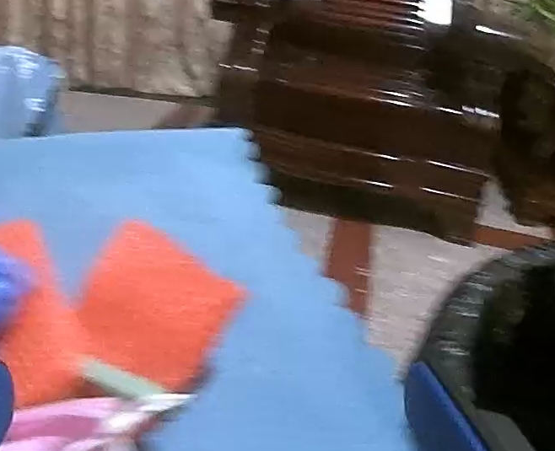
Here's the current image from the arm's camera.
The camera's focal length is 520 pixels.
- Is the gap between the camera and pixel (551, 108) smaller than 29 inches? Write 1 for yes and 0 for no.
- 0
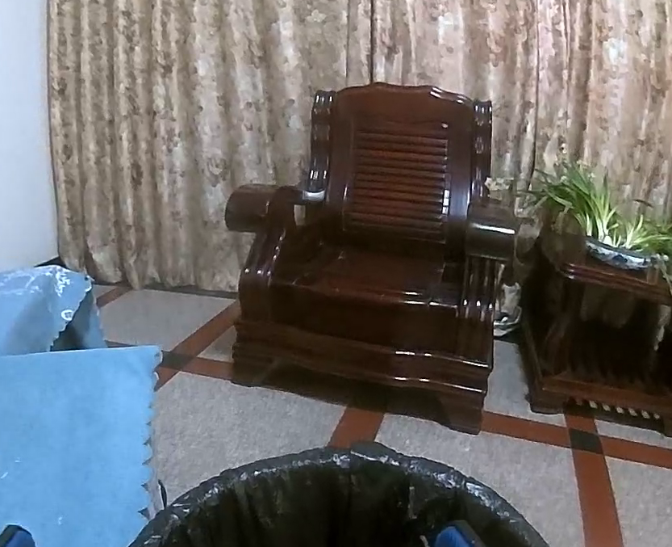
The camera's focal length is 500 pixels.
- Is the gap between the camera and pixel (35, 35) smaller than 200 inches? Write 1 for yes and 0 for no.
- 1
